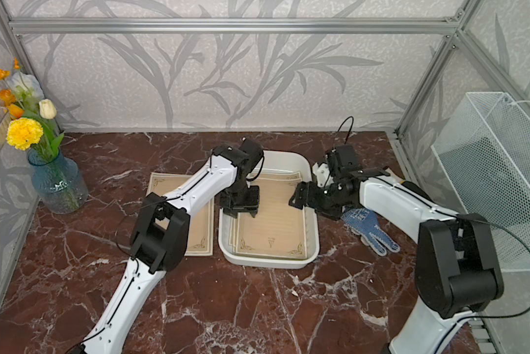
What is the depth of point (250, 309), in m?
0.863
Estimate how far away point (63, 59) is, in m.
1.063
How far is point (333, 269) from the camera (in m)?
0.929
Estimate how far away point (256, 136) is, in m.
1.220
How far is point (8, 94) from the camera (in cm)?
95.1
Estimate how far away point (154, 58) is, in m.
1.066
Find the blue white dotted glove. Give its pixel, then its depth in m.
(360, 222), 0.990 m
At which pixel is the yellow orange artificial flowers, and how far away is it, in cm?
(32, 127), 79.0 cm
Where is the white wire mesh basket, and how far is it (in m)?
(490, 176), 0.866 m
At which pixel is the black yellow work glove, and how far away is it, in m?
(409, 185), 1.068 m
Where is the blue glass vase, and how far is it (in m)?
(59, 186), 0.946 m
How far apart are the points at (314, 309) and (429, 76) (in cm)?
75.9
